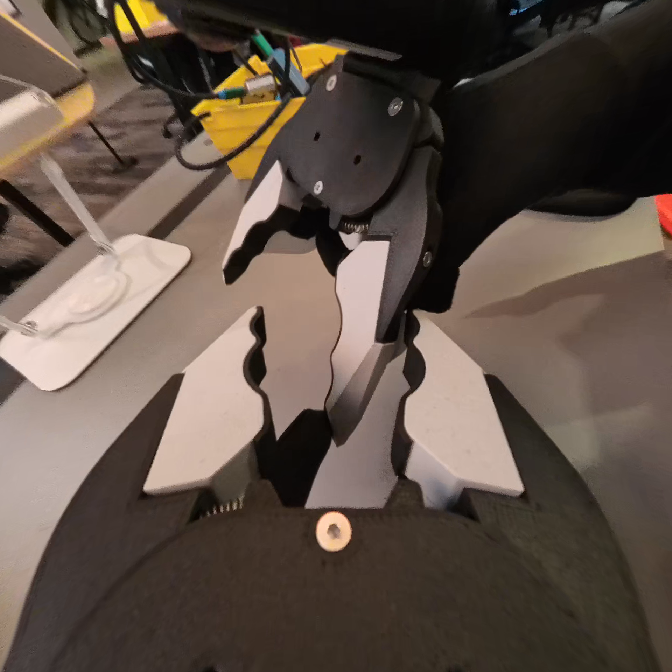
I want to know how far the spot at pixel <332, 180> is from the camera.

about 12.2 centimetres

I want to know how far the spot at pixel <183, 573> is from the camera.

about 4.4 centimetres

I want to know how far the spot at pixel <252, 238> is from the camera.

about 18.0 centimetres

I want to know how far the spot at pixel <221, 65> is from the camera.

about 221.7 centimetres

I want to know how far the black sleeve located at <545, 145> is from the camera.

about 12.4 centimetres

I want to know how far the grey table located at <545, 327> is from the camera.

about 23.5 centimetres

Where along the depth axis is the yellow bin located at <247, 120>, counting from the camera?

about 37.2 centimetres

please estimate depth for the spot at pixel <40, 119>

about 25.4 centimetres

